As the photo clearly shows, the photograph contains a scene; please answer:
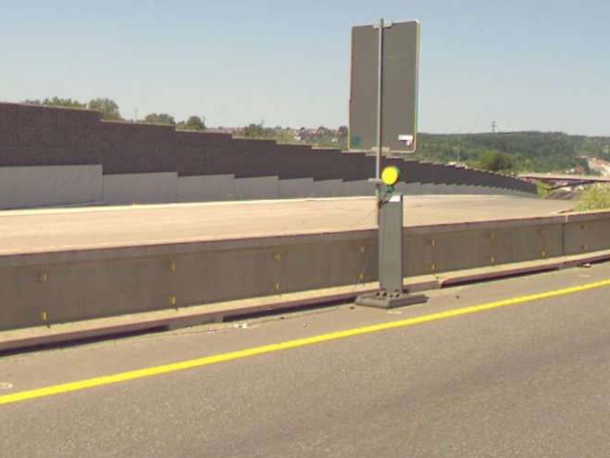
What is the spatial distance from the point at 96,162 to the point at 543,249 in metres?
39.7

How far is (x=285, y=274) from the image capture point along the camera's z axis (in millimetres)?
9926

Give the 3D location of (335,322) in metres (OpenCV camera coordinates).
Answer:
(0.26, 0.85, 9.18)

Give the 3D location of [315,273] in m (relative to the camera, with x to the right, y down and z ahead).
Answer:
(0.07, 0.46, 10.32)

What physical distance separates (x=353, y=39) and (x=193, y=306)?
8.16m

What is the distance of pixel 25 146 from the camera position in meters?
44.6

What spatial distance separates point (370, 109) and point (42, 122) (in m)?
33.5

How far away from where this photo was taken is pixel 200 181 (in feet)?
212

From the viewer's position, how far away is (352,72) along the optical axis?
15.9m

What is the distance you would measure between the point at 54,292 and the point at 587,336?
184 inches

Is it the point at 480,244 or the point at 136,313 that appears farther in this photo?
the point at 480,244

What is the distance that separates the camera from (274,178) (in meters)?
78.7

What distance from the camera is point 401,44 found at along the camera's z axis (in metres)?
15.4

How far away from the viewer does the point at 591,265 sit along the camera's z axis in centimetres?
1502

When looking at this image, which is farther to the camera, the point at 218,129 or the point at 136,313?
the point at 218,129

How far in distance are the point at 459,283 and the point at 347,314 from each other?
3.12 metres

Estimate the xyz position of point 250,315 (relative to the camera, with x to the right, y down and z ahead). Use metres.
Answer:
(-0.55, 0.83, 9.42)

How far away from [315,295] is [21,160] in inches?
1457

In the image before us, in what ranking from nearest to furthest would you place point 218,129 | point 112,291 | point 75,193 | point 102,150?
point 112,291, point 75,193, point 102,150, point 218,129

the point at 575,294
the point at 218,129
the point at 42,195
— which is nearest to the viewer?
the point at 575,294

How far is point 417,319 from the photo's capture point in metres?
9.42

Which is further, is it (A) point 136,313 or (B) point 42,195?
(B) point 42,195

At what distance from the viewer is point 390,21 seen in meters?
15.4
